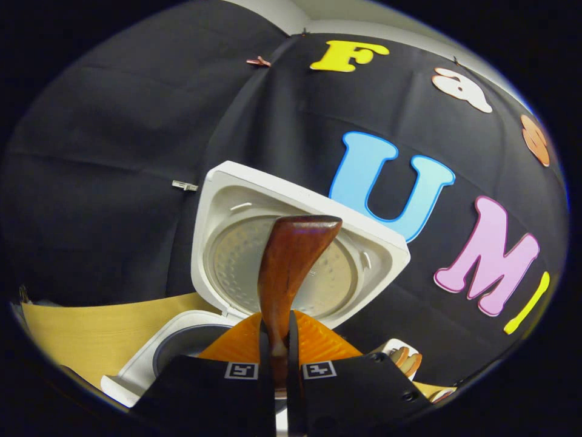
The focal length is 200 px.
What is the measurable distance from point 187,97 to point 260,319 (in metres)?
0.87

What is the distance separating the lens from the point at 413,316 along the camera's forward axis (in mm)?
418

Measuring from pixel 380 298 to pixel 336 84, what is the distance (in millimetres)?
752

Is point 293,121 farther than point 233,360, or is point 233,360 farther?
point 293,121

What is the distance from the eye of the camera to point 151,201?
67.3 cm

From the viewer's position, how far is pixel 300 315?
0.12 meters

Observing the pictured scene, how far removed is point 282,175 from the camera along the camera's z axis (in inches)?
22.05

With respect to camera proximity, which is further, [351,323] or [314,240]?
[351,323]

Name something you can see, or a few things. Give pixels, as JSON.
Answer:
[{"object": "white chopstick holder", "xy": [394, 345]}, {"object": "lid", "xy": [246, 195]}]

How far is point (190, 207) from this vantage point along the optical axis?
0.64m

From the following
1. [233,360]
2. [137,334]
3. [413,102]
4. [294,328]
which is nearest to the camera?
[233,360]

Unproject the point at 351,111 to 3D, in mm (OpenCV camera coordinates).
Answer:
(185, -359, 475)

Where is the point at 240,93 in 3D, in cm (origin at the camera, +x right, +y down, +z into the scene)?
(-16.4, -49.7, 53.1)

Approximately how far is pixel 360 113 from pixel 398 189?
27.2cm

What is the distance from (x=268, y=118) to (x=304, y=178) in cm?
25.1

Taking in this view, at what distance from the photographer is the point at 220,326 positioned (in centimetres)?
34.0

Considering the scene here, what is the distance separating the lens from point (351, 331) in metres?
0.50

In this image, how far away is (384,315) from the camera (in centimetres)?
46.4
